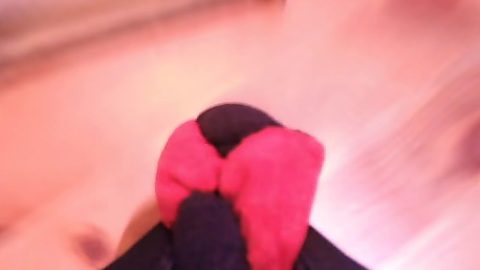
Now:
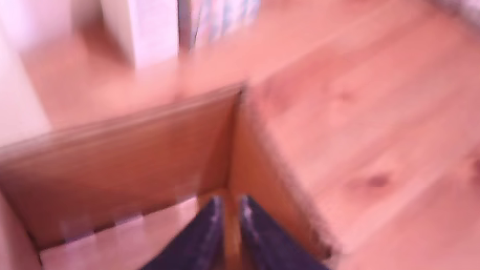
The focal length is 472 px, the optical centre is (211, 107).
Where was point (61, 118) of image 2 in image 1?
out of view
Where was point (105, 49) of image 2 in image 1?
out of view
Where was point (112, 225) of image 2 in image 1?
out of view
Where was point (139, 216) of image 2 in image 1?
out of view
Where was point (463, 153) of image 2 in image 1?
out of view
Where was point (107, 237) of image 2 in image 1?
out of view
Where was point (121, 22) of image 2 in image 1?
out of view
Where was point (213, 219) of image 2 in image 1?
on the gripper
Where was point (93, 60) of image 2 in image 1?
out of view
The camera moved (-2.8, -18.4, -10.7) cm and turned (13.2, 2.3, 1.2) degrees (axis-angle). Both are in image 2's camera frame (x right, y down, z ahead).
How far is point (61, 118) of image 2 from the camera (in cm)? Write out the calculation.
Match in image 1: out of view, so can't triangulate
Depth by eye: about 46.6 cm
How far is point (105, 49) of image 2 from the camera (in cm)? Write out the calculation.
Match in image 1: out of view, so can't triangulate
Depth by eye: about 52.5 cm
